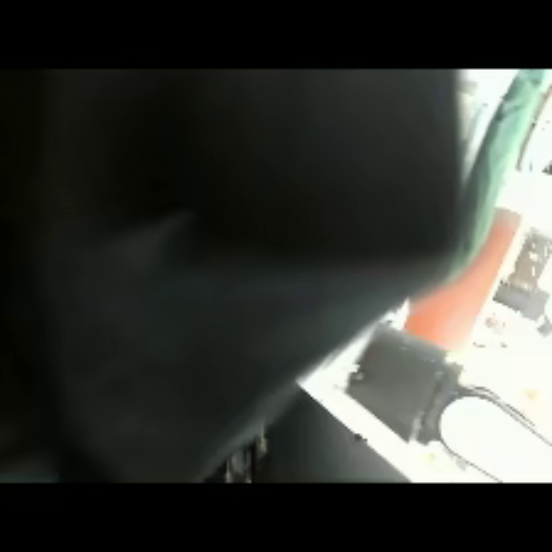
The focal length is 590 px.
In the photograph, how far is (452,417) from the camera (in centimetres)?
51.4

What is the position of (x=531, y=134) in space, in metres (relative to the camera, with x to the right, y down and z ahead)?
(0.485, -0.268, 1.047)

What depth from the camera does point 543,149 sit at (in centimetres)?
114.1

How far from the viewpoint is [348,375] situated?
549mm

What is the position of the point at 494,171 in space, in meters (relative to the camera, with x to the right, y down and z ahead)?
(0.358, -0.173, 0.893)

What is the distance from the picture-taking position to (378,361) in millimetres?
546

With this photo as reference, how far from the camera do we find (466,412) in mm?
512

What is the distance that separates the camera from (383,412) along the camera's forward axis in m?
0.53

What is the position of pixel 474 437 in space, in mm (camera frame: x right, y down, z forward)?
(189, 132, 513)

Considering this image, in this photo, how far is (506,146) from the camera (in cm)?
89.6

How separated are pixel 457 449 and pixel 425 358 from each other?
8.3cm

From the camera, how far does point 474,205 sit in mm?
927

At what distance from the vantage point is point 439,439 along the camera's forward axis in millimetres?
519

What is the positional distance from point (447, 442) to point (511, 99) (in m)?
0.57
